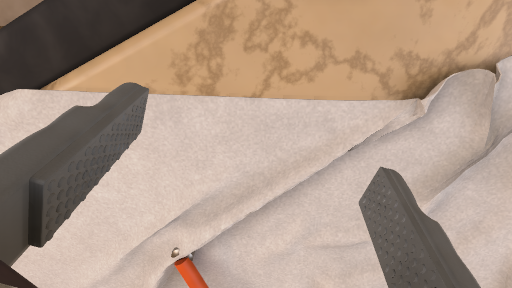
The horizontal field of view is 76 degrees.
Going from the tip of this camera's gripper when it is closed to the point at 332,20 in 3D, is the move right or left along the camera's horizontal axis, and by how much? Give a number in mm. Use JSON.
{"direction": "right", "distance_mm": 68}

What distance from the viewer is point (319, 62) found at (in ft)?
1.05

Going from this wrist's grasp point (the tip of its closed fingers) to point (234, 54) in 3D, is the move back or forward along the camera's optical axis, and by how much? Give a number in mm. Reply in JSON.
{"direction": "forward", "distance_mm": 175}

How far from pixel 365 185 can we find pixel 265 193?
4.58 inches

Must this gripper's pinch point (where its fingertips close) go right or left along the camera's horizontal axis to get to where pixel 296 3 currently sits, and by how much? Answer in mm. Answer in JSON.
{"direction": "right", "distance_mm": 34}

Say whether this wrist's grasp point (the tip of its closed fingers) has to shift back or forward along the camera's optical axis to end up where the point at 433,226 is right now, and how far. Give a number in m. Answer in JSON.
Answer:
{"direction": "back", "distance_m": 0.032}

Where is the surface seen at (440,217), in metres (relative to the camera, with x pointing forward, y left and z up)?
(0.395, -0.221, -0.088)

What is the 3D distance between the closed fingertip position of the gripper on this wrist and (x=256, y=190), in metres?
0.24

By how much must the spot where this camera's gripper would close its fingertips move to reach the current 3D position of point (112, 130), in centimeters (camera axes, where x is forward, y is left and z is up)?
(-3.9, 4.9, 0.7)

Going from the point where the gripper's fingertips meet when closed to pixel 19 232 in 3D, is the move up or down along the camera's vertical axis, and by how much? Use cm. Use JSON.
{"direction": "down", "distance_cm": 1.8}

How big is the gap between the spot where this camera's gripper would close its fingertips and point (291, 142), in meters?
0.22

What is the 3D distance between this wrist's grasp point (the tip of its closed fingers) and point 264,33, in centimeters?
19.6

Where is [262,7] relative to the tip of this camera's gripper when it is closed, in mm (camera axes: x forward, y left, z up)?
(154, -4, 127)

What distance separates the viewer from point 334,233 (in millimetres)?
405

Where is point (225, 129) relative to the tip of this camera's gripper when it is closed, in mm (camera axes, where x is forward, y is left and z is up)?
(211, 35, 18)

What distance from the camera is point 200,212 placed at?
16.09 inches

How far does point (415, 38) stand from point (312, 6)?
0.330ft

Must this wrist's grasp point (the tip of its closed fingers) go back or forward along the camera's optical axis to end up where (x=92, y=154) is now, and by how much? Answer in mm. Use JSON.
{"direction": "back", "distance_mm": 49}

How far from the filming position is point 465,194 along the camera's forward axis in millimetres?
378

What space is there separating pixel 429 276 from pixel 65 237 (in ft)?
1.55
